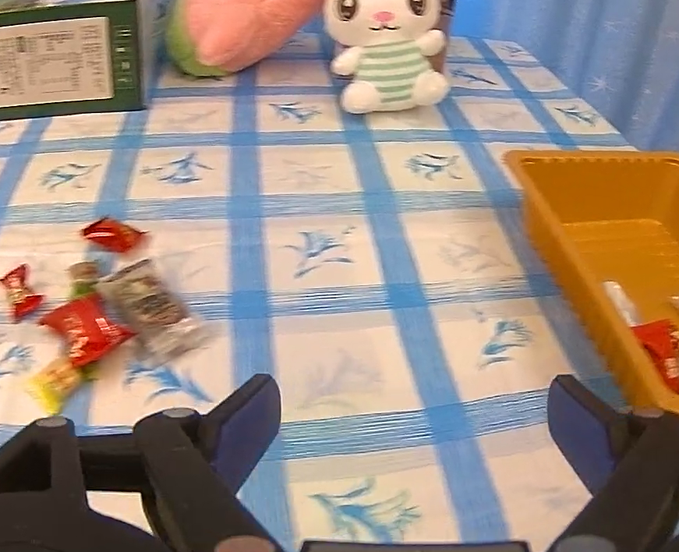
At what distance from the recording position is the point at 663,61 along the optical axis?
2.646ft

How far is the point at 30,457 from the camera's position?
3.33 inches

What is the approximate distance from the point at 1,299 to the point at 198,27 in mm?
378

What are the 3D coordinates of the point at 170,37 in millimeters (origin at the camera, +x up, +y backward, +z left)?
(280, -638, 210)

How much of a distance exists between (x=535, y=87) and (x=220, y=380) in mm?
594

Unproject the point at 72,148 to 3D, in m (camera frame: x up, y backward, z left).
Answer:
(0.124, -0.540, 0.275)

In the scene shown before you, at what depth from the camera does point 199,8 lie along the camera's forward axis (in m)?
0.611

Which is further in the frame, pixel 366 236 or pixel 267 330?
pixel 366 236

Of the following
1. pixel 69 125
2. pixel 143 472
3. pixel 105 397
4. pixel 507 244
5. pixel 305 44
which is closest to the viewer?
pixel 143 472

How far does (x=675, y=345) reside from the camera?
38.4 cm

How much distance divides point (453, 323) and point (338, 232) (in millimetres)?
126

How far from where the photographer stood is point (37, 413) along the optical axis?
331mm

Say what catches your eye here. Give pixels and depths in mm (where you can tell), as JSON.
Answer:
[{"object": "green box", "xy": [65, 47], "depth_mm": 535}, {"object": "pink plush", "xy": [245, 12], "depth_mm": 606}, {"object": "red packet", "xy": [666, 355]}, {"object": "white bunny plush", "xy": [389, 32], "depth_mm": 569}, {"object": "orange tray", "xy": [588, 162], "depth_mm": 482}]

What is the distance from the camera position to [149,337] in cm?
36.2

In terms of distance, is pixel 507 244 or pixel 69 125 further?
pixel 69 125

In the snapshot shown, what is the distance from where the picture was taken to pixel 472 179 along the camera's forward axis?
54.6 cm

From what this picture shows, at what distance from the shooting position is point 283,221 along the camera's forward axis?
485 millimetres

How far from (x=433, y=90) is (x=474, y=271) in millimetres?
238
